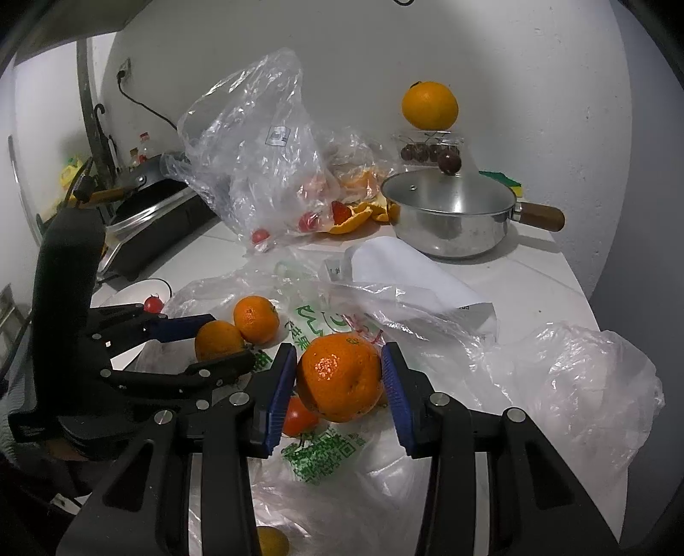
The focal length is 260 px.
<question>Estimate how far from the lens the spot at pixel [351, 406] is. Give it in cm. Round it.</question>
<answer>Roughly 11 cm from the viewpoint.</answer>
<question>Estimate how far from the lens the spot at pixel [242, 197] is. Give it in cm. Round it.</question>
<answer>Roughly 34 cm from the viewpoint.</answer>
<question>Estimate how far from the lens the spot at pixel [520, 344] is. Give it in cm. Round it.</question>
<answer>Roughly 17 cm from the viewpoint.</answer>
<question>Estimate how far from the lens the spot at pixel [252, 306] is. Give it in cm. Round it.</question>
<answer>Roughly 21 cm from the viewpoint.</answer>
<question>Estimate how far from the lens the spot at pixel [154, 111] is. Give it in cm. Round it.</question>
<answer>Roughly 60 cm from the viewpoint.</answer>
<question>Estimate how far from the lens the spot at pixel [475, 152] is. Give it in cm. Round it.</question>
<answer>Roughly 45 cm from the viewpoint.</answer>
